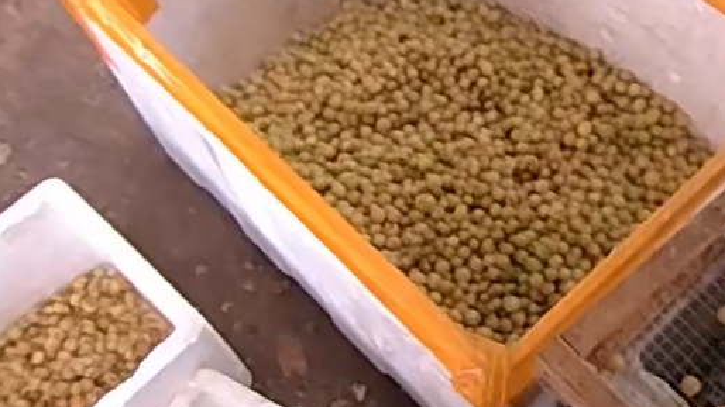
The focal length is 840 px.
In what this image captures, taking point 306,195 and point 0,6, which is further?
point 0,6

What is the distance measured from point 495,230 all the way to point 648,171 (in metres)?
0.18

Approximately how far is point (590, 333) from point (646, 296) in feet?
0.17

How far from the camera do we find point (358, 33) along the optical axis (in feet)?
3.41

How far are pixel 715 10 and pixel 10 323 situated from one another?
2.505ft

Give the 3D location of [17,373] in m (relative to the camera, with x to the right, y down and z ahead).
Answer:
(-0.347, 0.177, 0.894)

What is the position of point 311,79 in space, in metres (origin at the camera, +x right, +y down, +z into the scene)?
(-0.055, -0.140, 0.992)

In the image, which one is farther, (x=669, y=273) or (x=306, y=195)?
(x=306, y=195)

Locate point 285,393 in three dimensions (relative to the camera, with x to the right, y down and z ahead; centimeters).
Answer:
(-8.0, 20.6, 90.4)

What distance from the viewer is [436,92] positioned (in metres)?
0.94

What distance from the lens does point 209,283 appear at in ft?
3.25

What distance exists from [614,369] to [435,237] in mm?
274

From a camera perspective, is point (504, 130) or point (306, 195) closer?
point (306, 195)

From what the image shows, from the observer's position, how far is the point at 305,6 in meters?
1.04

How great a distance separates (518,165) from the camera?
83.2 cm

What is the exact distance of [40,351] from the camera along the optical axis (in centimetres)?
90.4

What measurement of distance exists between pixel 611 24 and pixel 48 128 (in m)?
0.68

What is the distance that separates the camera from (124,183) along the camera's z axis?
1.06 metres

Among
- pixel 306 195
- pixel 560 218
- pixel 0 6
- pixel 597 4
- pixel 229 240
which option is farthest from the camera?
pixel 0 6

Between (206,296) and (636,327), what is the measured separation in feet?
1.81

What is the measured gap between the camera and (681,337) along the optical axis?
563 mm

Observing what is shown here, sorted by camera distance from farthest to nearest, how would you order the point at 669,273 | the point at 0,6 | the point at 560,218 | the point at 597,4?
the point at 0,6, the point at 597,4, the point at 560,218, the point at 669,273

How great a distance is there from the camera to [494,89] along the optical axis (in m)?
0.93
